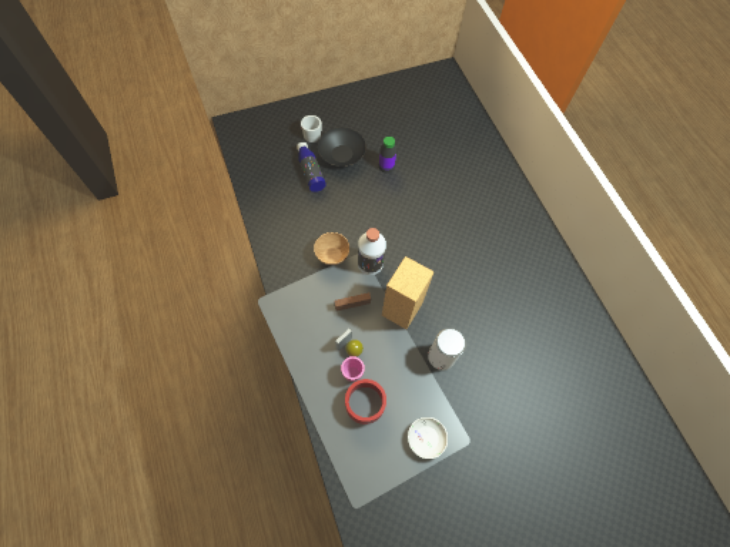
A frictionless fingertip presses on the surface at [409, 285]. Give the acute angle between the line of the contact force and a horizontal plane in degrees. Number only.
90
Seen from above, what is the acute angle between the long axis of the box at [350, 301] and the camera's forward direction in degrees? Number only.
72
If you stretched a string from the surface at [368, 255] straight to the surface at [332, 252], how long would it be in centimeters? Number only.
14.7
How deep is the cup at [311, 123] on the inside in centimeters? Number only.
5.0
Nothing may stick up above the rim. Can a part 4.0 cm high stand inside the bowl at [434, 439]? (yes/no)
No.
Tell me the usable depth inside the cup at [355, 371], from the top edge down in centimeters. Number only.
5.0
